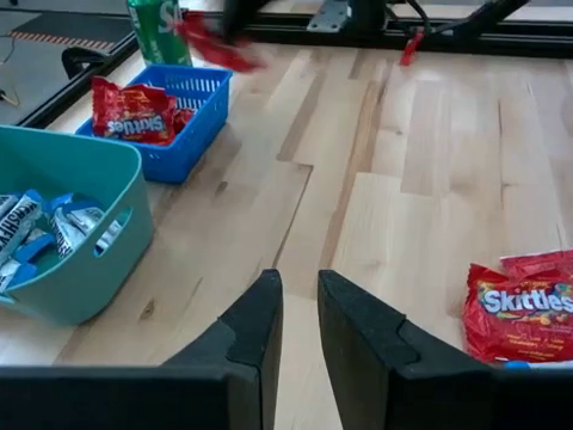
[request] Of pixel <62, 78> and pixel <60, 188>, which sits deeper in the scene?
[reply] pixel <62, 78>
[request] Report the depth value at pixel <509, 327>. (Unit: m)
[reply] The depth is 0.258 m.
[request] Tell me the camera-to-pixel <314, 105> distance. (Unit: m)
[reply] 0.481 m, roughly.
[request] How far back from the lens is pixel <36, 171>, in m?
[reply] Its depth is about 0.365 m.
